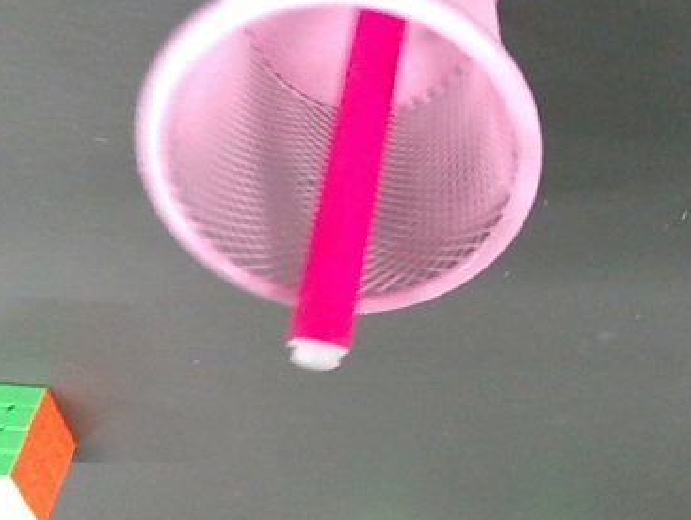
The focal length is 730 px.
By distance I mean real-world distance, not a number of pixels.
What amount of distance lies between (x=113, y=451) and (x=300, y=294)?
30.8 cm

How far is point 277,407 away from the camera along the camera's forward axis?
39.2cm

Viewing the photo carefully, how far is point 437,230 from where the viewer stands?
0.652ft

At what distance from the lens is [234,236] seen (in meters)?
0.200

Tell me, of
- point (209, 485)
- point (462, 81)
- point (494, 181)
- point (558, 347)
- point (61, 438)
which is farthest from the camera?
point (209, 485)

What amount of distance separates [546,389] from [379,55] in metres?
0.226

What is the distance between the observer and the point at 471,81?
229 mm

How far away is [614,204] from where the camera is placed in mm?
285

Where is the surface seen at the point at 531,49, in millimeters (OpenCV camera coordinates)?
(61, -68, 247)

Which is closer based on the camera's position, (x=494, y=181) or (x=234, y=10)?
(x=234, y=10)

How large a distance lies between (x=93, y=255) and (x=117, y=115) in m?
0.078

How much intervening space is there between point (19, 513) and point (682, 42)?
381 mm

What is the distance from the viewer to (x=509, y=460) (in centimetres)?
40.8

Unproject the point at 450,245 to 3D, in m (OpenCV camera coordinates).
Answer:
(0.027, -0.003, 0.191)

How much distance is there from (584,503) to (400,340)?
0.181 meters

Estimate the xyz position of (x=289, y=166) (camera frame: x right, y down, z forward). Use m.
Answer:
(-0.018, -0.029, 0.236)

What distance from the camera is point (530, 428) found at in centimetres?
38.5

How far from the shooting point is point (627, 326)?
0.328 m

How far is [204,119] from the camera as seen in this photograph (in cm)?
19.5

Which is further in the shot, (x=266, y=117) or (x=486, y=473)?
(x=486, y=473)

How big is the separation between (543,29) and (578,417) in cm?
21.2

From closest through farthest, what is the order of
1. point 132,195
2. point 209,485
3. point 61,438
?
point 132,195, point 61,438, point 209,485

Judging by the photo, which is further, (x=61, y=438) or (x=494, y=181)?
(x=61, y=438)
